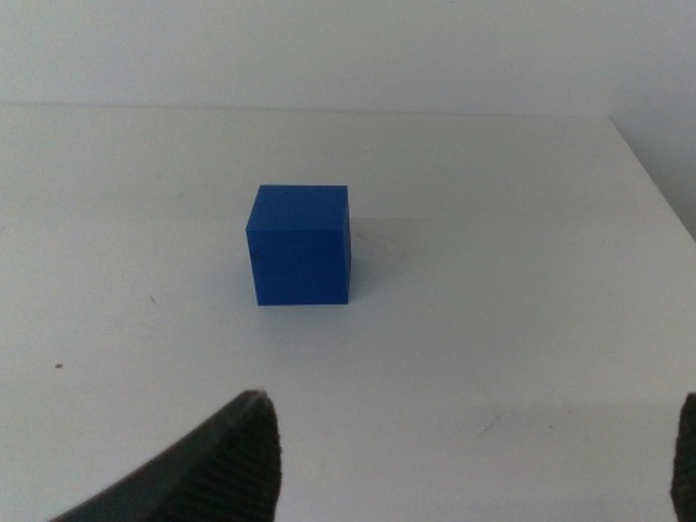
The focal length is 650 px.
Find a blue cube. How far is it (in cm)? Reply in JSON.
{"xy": [299, 215], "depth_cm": 36.5}
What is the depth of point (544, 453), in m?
0.303
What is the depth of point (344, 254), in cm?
36.7
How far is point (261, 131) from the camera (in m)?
0.589
